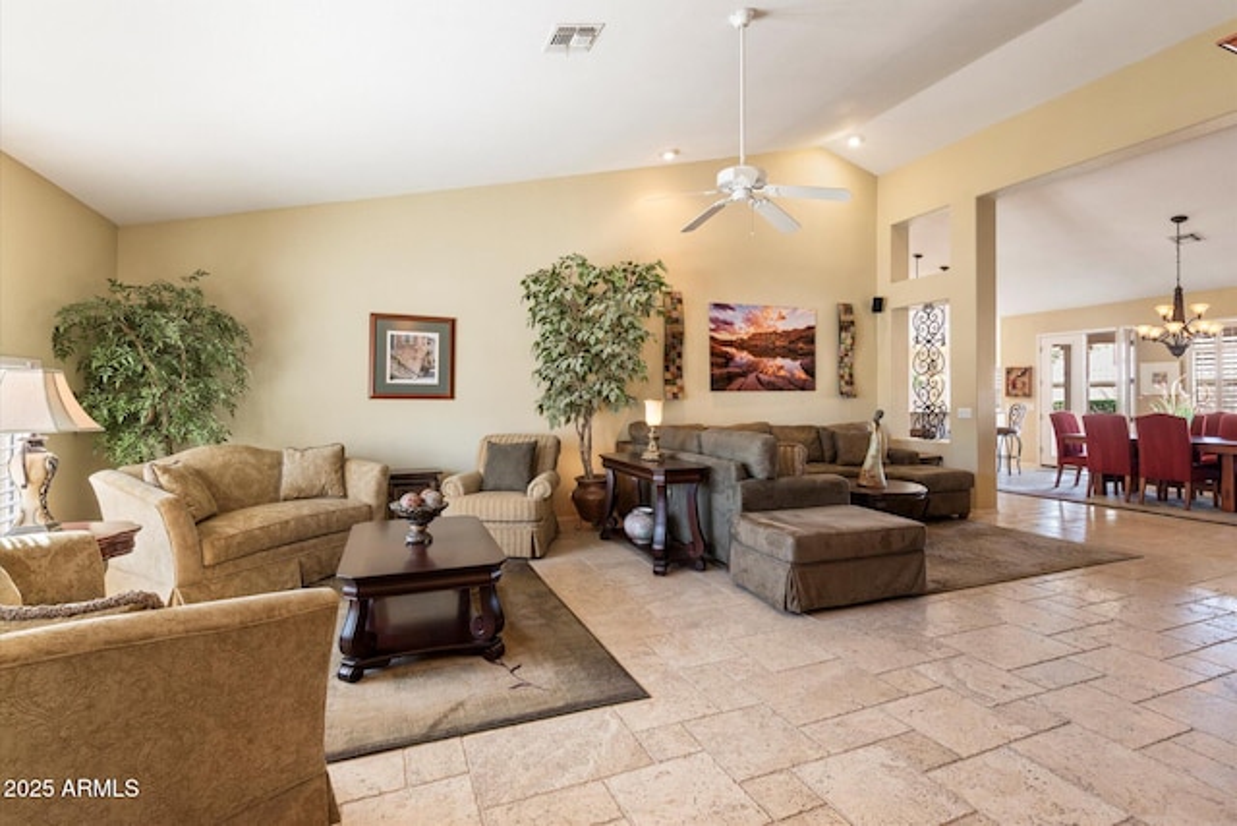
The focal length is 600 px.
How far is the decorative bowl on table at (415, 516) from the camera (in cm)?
312.1
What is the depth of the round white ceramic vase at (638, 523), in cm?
473.8
